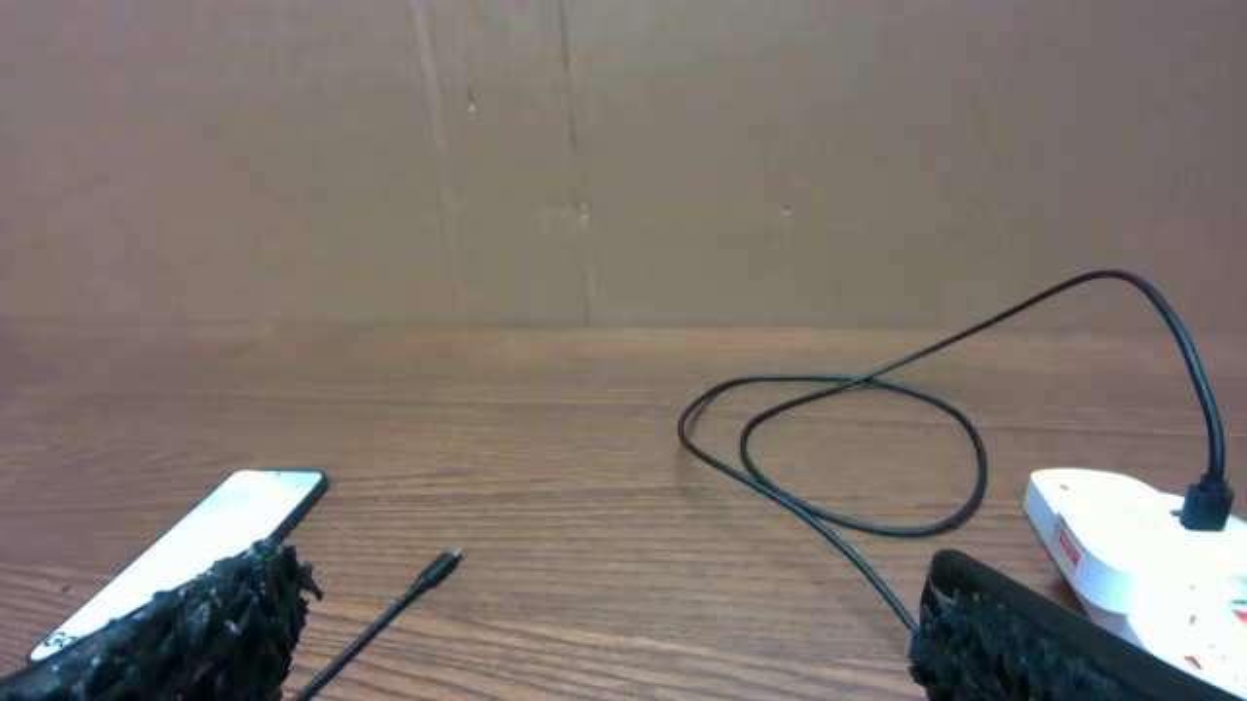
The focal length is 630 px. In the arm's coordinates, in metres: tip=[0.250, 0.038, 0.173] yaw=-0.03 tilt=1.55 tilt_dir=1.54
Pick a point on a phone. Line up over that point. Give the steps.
Phone: at (262, 499)
Spot straight below the gripper: below the picture
Error right in the picture ~ -0.250 m
Error up in the picture ~ 0.259 m
Picture right, in the arm's axes = (cos(yaw), sin(yaw)) = (cos(-0.03), sin(-0.03)) = (1.000, -0.030)
Picture up, in the arm's axes = (-sin(yaw), cos(yaw)) = (0.030, 1.000)
Move = error right * picture right + error up * picture up = -0.250 * (1.000, -0.030) + 0.259 * (0.030, 1.000) = (-0.242, 0.267) m
Target = tip + move = (0.250, 0.038) + (-0.242, 0.267) = (0.008, 0.305) m
Length of the move = sqrt((-0.242)**2 + 0.267**2) = 0.360 m
Lined up before the move (within 0.02 m)? 0.360 >= 0.02, so no
